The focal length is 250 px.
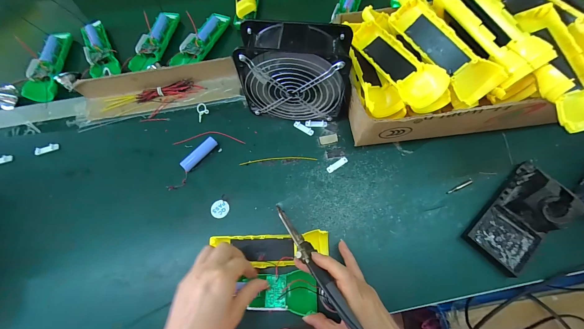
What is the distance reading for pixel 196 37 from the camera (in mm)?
494

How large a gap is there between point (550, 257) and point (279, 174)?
387mm

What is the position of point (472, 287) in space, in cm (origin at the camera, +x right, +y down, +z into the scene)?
(24.7, 16.8, 33.9)

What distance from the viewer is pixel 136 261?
0.368 m

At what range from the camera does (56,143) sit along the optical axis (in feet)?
1.449

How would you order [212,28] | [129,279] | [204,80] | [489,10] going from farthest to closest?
[212,28], [204,80], [129,279], [489,10]

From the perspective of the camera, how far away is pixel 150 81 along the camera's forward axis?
17.86 inches

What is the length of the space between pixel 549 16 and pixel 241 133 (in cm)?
45.1

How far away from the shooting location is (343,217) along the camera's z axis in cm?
37.3

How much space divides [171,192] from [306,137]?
0.769 ft

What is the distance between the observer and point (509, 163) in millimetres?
398

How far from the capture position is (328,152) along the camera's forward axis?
412 mm

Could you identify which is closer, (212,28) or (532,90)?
(532,90)

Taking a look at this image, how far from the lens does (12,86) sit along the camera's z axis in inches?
18.81

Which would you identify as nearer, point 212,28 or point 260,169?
point 260,169

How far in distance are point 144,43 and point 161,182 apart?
0.300 m

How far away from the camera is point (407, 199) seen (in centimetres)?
37.9

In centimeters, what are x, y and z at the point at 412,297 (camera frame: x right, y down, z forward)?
(16.3, 18.1, 33.7)

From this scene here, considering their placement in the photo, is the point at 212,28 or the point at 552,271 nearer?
the point at 552,271

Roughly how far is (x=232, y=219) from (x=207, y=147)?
4.96 inches

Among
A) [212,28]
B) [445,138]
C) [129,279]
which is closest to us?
[129,279]

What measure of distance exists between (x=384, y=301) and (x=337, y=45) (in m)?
0.346

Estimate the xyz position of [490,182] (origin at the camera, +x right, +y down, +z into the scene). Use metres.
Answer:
(0.305, 0.027, 0.383)
